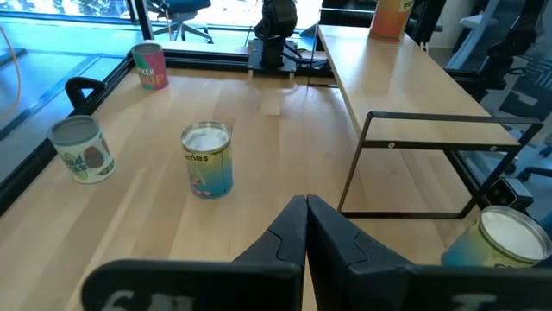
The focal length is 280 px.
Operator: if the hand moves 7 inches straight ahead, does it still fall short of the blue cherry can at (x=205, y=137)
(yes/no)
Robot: yes
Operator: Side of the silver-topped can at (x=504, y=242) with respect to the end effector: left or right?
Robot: right
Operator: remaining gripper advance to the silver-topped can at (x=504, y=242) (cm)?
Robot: approx. 15 centimeters
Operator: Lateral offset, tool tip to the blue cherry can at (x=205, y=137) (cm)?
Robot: left by 11 centimeters
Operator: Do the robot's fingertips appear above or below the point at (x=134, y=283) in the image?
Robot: above
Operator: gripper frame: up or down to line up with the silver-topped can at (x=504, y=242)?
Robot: down
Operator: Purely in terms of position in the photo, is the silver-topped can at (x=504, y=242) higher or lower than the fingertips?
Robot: lower
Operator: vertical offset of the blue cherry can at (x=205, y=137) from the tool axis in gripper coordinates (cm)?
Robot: down by 5 centimeters
